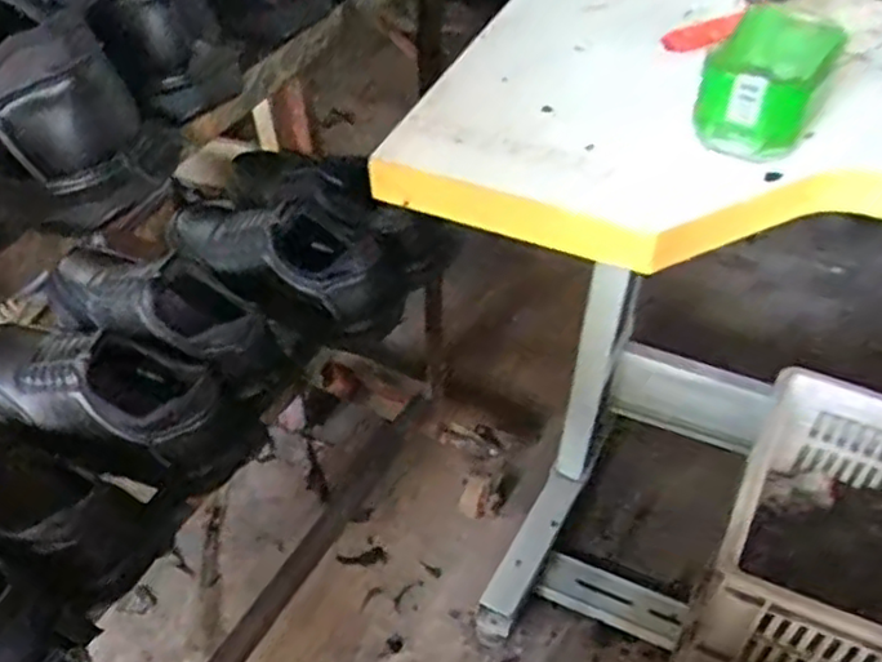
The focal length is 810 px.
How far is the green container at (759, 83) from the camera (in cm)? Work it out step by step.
Edges: (794, 11), (731, 156)
Real span ≈ 10.9 cm
Apparent span = √((794 - 731)² + (156 - 11)²) = 158 px
Depth = focal length · real span / apparent span = 810 · 10.9 / 158 = 55.9 cm
